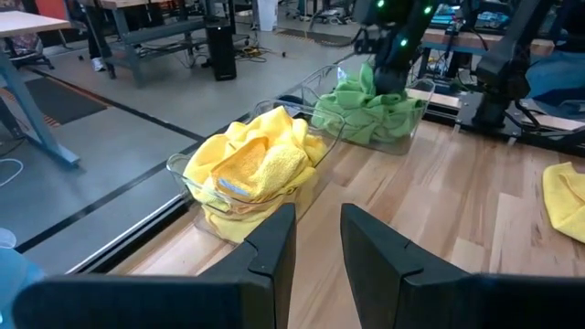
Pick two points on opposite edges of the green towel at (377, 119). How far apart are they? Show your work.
Actual size: about 16.5 cm
Opposite edges: (335, 90), (402, 136)
Size in pixels = sqrt((402 - 335)^2 + (136 - 90)^2) = 81 px
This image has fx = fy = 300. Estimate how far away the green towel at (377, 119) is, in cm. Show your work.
Depth = focal length * actual size / size in pixels = 300 * 16.5 / 81 = 61.1 cm
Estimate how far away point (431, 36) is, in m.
1.59
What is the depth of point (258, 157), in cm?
38.0
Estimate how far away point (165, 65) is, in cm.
395.4
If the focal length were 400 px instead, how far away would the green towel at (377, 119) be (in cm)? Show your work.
Depth = focal length * actual size / size in pixels = 400 * 16.5 / 81 = 81.5 cm
